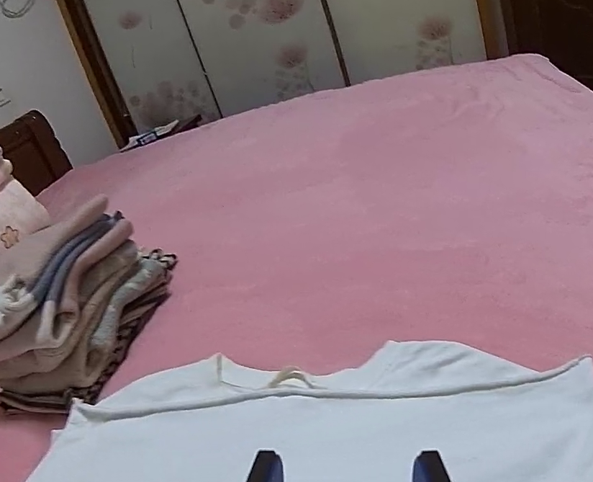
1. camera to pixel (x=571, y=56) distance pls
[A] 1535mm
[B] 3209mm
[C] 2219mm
C
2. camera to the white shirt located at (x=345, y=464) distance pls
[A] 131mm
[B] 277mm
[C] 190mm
B
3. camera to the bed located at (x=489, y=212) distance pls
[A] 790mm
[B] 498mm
B
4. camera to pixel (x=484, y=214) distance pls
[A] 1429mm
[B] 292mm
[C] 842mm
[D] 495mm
D
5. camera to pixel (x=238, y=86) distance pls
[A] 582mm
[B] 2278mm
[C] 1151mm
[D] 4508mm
B
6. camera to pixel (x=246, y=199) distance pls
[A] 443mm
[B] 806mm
B
